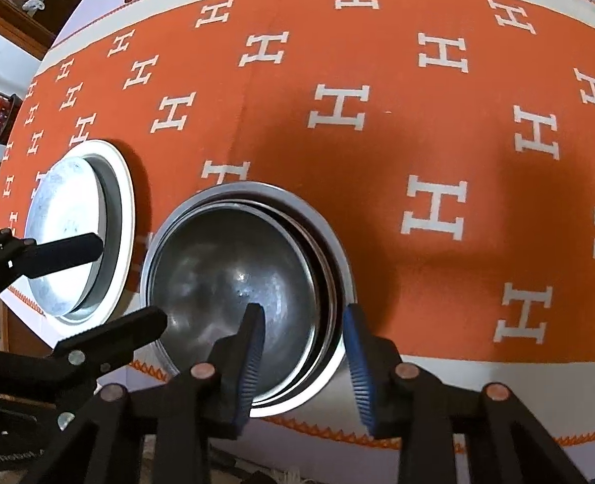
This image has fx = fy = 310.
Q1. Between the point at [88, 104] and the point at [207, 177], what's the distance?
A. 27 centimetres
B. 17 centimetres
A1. A.

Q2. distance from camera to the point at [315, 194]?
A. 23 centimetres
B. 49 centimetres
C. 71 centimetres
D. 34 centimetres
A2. A.

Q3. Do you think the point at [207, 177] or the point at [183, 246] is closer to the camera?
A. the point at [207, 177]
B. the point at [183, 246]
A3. B.

